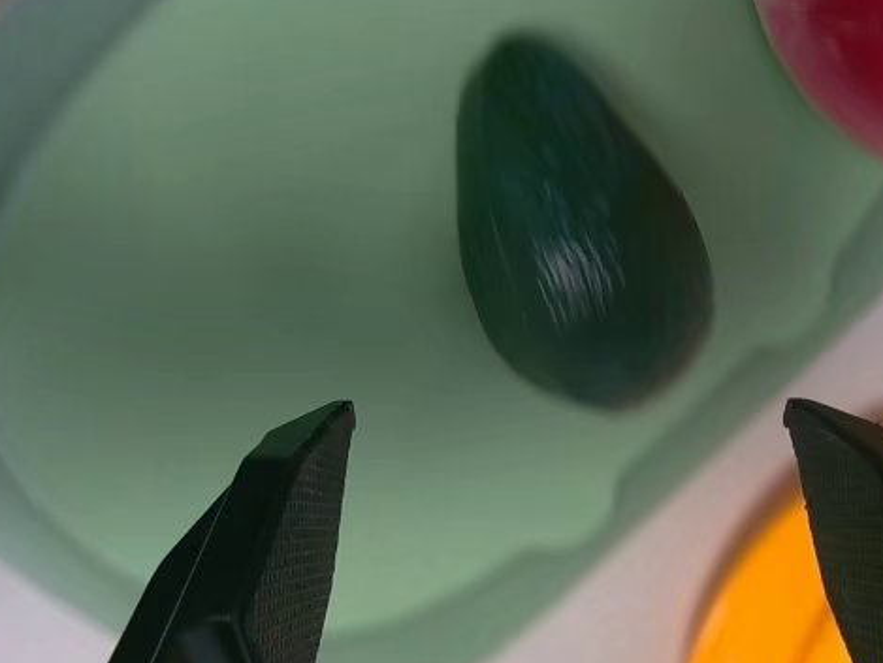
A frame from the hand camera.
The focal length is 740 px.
Prompt: Give your best guess for how wide the dark green avocado at column 584, row 258 is. Report lengths in inches. A rough figure will do.
Response: 2 inches.

Prompt: Before I go further, how long is the dark green avocado at column 584, row 258?
A) 2 inches
B) 3 inches
Response: B) 3 inches

Prompt: Report the point-to-point distance between the mint green plate at column 187, row 251 and the dark green avocado at column 584, row 258.
A) 17 inches
B) 8 inches
C) 36 inches
D) 4 inches
Response: D) 4 inches

